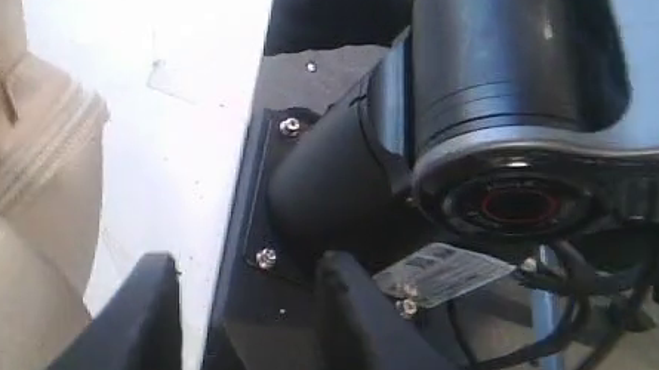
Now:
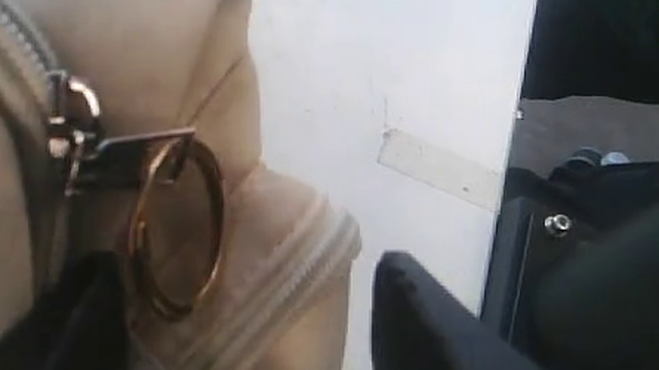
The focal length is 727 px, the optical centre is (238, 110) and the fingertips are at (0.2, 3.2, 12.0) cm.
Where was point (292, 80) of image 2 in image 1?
[68, 18]
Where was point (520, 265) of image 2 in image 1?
[260, 162]
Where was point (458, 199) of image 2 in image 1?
[215, 113]
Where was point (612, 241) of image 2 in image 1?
[317, 128]
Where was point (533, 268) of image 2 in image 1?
[269, 163]
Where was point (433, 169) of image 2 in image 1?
[194, 91]
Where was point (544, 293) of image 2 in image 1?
[273, 179]
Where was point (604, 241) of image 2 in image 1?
[313, 129]
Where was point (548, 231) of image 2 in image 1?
[282, 132]
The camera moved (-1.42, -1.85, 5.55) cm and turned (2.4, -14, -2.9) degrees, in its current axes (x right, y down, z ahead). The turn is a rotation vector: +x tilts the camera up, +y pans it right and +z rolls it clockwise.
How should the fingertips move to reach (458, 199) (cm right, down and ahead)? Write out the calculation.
Match in image 1: (215, 113)
Lens distortion: small
With the camera's turn undone = (215, 113) rotated by (-2.4, 14, 2.9) degrees = (394, 147)
Disparity in x = 394 - 458 = -64 px
Pixels from centre = 394 - 238 = 156 px
Depth = (focal length · move right - pixels from centre · move ahead) / disparity = (727 · (-1.42) - 156 · 5.55) / (-64) = (-1032.34 - 865.8) / (-64) = -1898.14 / (-64) = 29.7 cm
Right of the camera = (x - centre x) · depth / focal length = (458 - 238) · 29.7 / 727 = 9.0 cm
Down from the camera = (y - centre y) · depth / focal length = (199 - 110) · 29.7 / 727 = 3.6 cm
From the fingertips = (right, down, depth) - fingertips = (9.0, 3.6, 29.7) - (0.2, 3.2, 12.0) = (8.8, 0.4, 17.7) cm
Would the fingertips close on that exact spot? no
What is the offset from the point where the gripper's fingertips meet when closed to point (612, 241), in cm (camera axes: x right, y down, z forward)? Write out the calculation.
Match in image 1: (317, 128)
Lens distortion: small
With the camera's turn undone = (317, 128) rotated by (-2.4, 14, 2.9) degrees = (504, 170)
Disparity in x = 504 - 612 = -108 px
Pixels from centre = 504 - 238 = 266 px
Depth = (focal length · move right - pixels from centre · move ahead) / disparity = (727 · (-1.42) - 266 · 5.55) / (-108) = (-1032.34 - 1476.3) / (-108) = -2508.64 / (-108) = 23.2 cm
Right of the camera ≈ 11.8 cm
Down from the camera ≈ 4.1 cm
From the fingertips = (right, down, depth) - fingertips = (11.8, 4.1, 23.2) - (0.2, 3.2, 12.0) = (11.6, 0.9, 11.2) cm
Would the fingertips close on that exact spot? no
